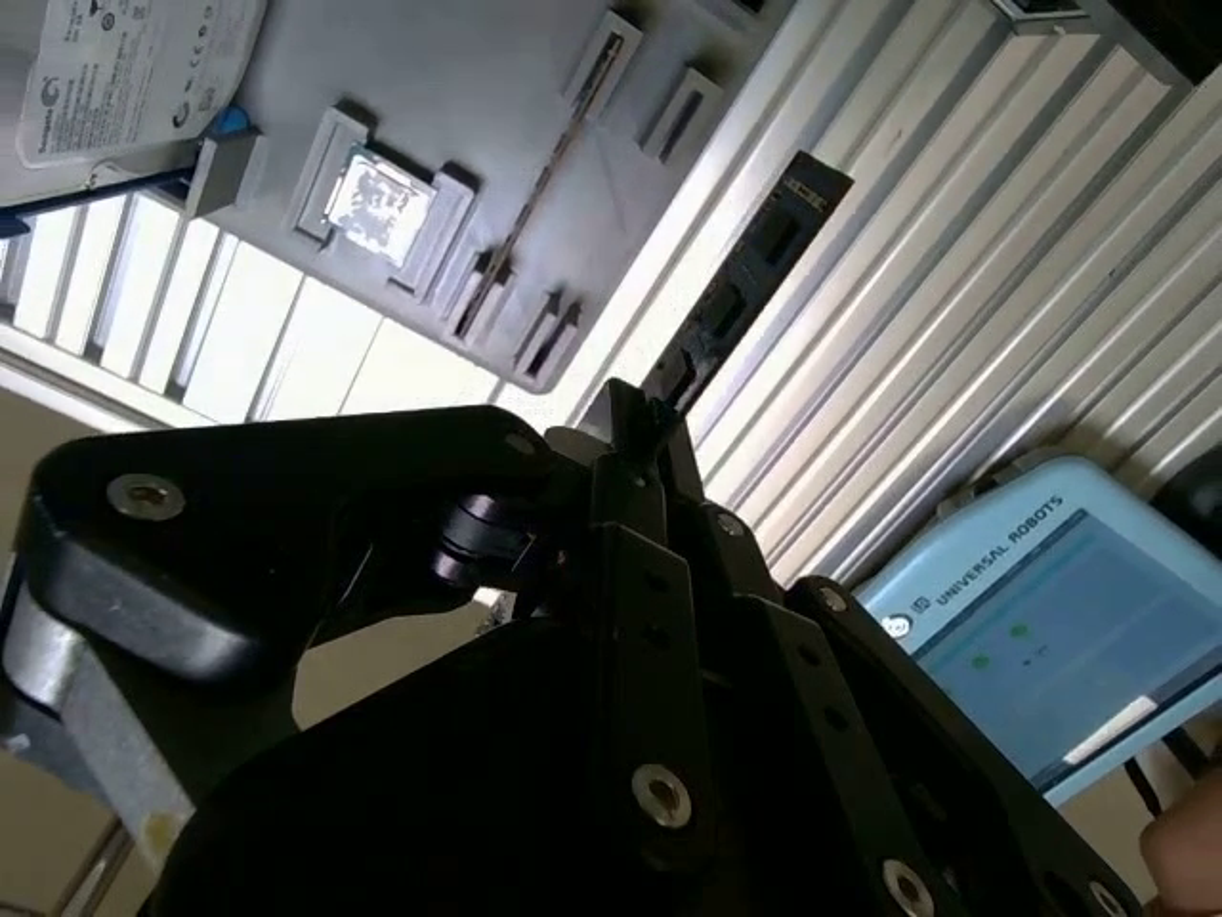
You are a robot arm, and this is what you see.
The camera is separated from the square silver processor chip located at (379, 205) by 30.9 cm.
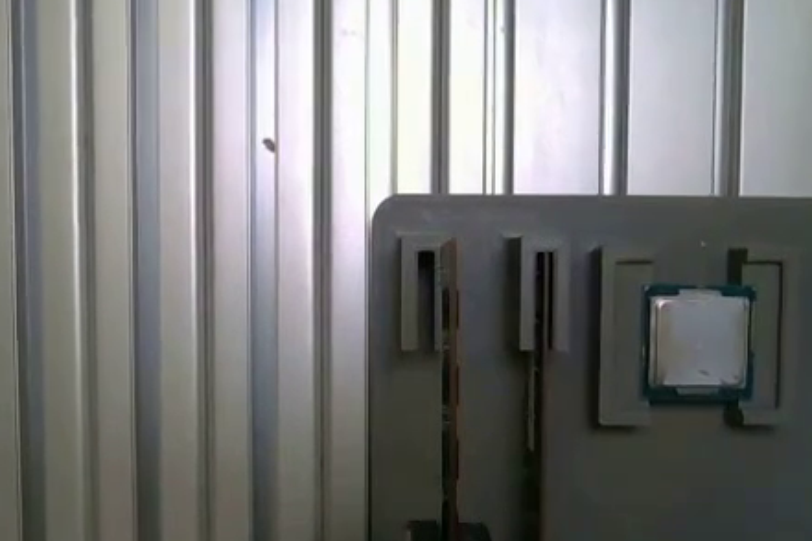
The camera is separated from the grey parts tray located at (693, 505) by 24.2 cm.
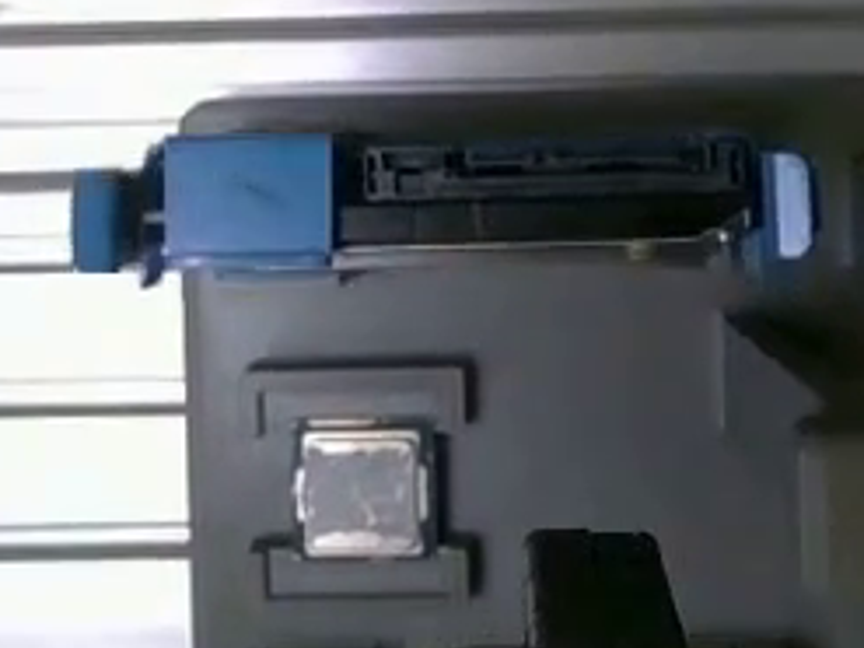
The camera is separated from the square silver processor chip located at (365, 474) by 35.5 cm.
